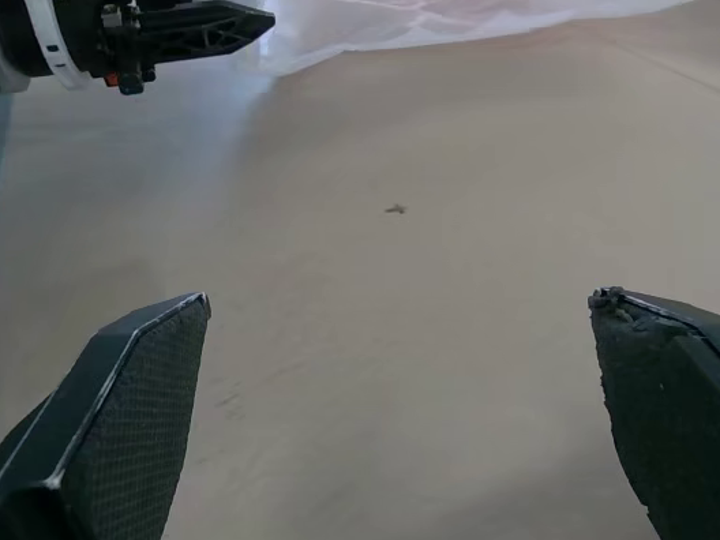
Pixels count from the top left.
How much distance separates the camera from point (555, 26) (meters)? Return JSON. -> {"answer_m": 0.410}
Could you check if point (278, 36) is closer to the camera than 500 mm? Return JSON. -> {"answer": true}
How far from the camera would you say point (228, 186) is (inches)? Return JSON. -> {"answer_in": 10.8}
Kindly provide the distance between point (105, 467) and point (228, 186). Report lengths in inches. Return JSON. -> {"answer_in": 8.9}
